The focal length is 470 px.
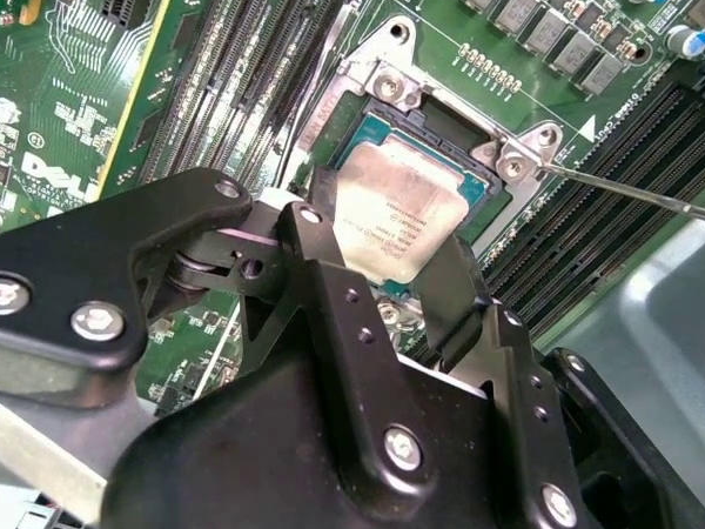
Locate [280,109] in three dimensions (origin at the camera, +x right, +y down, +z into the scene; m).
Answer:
(-0.022, -0.047, 0.140)

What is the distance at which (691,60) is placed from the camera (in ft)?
0.421

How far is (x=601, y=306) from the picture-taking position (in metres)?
0.178

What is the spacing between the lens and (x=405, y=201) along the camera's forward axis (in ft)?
0.477

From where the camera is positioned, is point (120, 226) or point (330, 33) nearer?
point (120, 226)

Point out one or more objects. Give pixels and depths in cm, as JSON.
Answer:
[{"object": "cpu", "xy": [400, 212], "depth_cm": 14.8}]

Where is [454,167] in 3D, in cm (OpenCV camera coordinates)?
(3.1, -2.9, 14.0)

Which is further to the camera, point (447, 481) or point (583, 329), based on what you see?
point (583, 329)

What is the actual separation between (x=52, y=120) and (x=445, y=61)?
0.404ft

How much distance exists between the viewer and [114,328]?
0.205 feet

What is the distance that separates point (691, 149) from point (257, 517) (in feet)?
0.521

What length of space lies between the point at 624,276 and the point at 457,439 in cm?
13.0

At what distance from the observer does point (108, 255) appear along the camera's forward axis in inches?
2.85

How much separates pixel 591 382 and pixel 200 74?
133mm

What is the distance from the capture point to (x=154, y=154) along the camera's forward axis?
14.6 centimetres

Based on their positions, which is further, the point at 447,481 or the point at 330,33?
the point at 330,33

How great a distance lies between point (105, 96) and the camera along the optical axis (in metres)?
0.141

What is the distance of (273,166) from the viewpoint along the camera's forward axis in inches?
5.92
